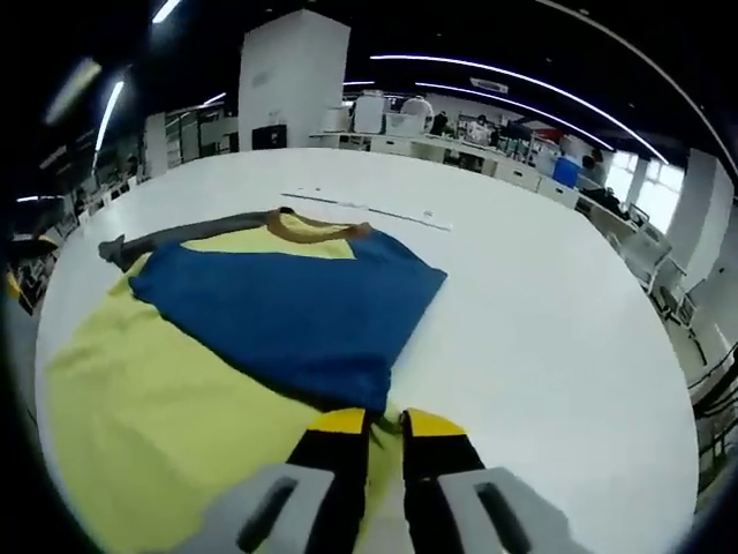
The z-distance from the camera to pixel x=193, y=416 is 9.8 cm.
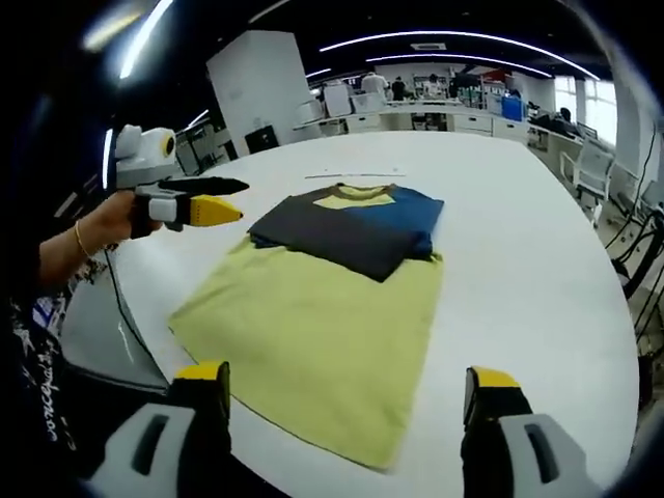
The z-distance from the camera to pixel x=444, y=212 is 32.9 cm.
